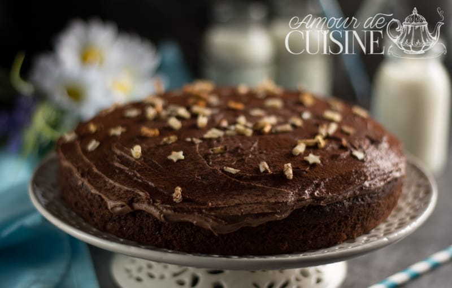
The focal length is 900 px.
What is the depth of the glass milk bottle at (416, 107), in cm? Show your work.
Edge pixels: (435, 55), (435, 174)
Actual span: about 9.5 cm
Apparent span = 174 - 55 = 119 px
Distance from the camera = focal length * actual span / apparent span = 900 * 9.5 / 119 = 71.8 cm
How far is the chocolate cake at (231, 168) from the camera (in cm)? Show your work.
Edge pixels: (60, 166), (405, 166)
Actual span: about 19.8 cm
Apparent span = 405 - 60 = 345 px
Distance from the camera = focal length * actual span / apparent span = 900 * 19.8 / 345 = 51.7 cm
